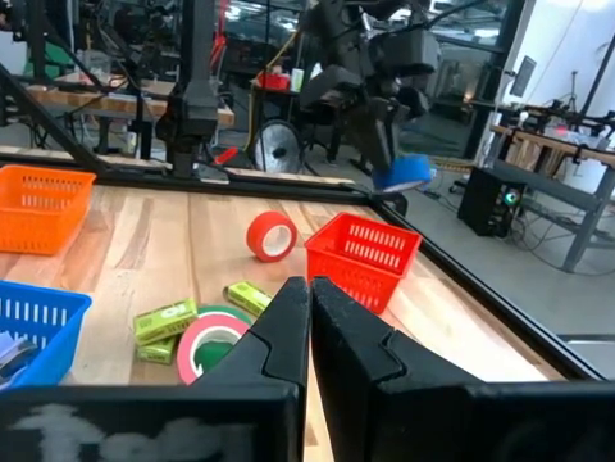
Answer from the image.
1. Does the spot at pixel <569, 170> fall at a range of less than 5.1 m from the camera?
yes
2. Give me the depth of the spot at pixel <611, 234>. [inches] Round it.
roughly 130 in
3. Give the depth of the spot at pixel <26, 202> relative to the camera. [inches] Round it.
roughly 21 in
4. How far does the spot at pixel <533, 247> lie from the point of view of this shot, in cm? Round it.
roughly 328 cm
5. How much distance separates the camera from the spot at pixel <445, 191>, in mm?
roughly 4165 mm
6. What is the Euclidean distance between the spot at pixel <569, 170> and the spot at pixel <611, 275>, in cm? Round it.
roughly 89 cm
